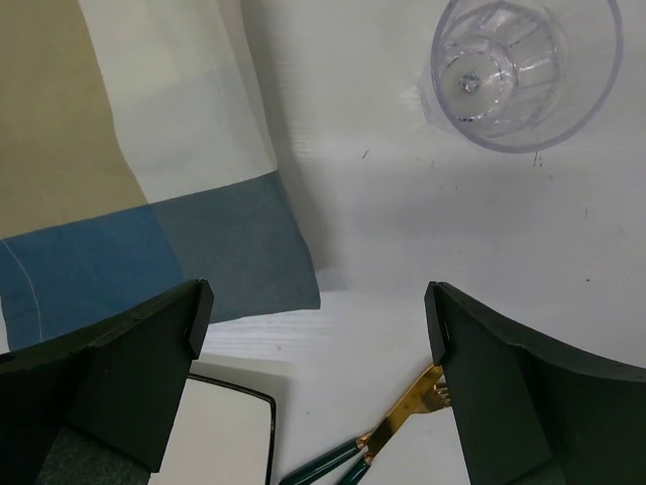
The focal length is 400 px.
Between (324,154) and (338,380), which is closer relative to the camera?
(324,154)

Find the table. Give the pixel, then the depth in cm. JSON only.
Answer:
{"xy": [404, 232], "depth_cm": 28.4}

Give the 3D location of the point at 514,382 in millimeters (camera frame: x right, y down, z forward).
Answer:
(38, 30, 83)

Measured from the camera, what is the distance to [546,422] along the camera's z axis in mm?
70

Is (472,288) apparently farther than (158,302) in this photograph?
Yes

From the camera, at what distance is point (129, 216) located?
0.855 ft

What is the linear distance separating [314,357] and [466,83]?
0.225m

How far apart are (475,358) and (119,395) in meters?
0.089

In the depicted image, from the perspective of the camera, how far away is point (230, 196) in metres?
0.240

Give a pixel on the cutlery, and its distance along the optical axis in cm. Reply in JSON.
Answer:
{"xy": [404, 418], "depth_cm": 31.6}

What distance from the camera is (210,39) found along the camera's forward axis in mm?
215

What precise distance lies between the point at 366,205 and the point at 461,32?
4.99 inches

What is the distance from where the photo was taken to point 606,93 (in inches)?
10.17

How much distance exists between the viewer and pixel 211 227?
251mm

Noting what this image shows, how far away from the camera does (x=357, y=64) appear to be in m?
0.259

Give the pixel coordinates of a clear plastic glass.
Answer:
(525,71)

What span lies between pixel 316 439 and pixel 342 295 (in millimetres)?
128

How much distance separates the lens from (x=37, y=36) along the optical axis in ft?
0.797

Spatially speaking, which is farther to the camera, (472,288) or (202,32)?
(472,288)

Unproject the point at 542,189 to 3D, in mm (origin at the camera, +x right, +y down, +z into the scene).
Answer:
(147, -35, 274)
